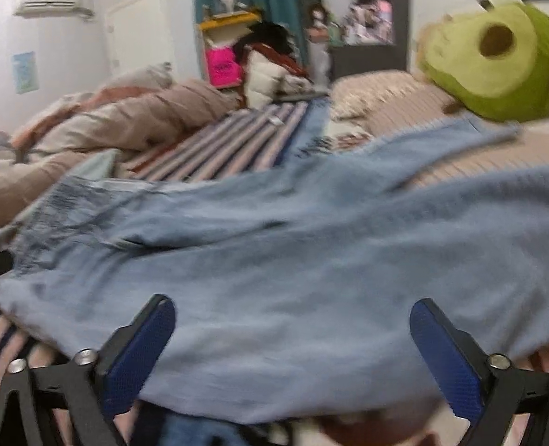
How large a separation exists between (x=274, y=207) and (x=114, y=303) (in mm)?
254

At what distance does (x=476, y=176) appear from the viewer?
0.193m

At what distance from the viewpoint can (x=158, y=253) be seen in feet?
1.102

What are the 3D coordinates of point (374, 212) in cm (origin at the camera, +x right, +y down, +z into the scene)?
(9.0, -0.9, 24.6)

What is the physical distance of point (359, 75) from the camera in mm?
1251

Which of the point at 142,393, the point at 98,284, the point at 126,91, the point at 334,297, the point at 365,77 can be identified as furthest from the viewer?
the point at 365,77

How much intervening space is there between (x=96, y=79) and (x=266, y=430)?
3987 millimetres

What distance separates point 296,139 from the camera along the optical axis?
28.67 inches

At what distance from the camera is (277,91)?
1.948m

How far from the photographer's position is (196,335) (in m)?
0.218

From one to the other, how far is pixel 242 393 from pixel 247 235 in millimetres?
180

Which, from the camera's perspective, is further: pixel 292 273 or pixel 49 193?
pixel 49 193

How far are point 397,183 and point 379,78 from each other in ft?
3.498

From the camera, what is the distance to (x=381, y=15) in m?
1.588

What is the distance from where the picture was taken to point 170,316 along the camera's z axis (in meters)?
0.109

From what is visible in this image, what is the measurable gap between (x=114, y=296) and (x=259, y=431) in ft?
0.739

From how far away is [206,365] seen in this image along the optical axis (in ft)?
0.647

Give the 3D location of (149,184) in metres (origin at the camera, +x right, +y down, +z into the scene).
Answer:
(-0.253, -0.077, 0.534)

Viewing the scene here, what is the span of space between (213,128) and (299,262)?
92.3 cm

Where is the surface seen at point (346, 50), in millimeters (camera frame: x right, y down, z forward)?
(364, -898, 1258)

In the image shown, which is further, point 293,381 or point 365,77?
point 365,77

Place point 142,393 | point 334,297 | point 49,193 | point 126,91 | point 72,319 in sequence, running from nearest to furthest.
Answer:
point 142,393 → point 334,297 → point 72,319 → point 49,193 → point 126,91

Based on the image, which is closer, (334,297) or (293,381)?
(293,381)
